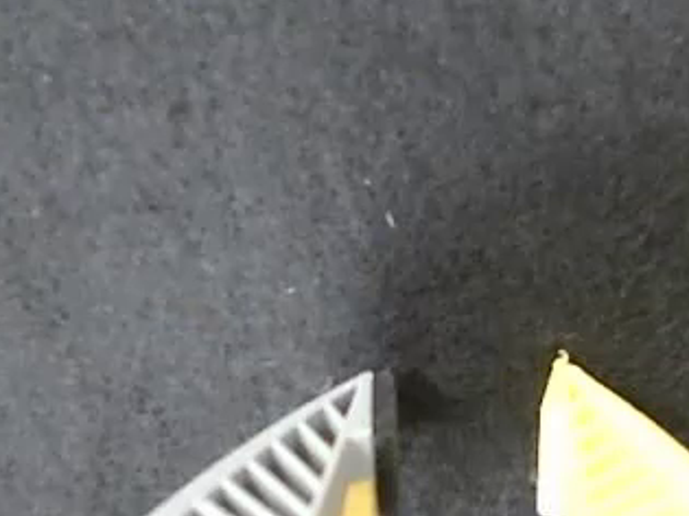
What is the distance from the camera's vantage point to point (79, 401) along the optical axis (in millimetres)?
134

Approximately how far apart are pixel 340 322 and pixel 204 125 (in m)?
0.029

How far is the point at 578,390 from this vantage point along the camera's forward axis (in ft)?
0.369

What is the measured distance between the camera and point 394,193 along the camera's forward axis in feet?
0.383

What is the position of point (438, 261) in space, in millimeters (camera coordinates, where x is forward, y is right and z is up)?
(118, 11, 0)

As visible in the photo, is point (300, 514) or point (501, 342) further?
point (501, 342)

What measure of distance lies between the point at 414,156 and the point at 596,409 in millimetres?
36

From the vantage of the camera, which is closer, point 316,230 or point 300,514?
point 300,514

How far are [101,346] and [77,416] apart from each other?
0.011m

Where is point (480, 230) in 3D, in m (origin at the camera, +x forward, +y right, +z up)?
(0.116, 0.016, 0.003)

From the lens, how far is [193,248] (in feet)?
0.406

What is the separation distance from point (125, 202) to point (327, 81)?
0.029m

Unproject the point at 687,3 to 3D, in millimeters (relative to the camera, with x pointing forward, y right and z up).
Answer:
(105, 37, 28)

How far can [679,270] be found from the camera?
113 millimetres

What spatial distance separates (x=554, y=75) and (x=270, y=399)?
54 mm

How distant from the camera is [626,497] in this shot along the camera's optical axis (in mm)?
99

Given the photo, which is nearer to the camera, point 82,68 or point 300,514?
point 300,514

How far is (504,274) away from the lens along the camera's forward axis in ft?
0.383

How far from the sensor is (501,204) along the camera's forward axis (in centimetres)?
11.5

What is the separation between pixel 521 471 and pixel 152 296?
0.051m

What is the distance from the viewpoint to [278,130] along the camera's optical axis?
0.117m
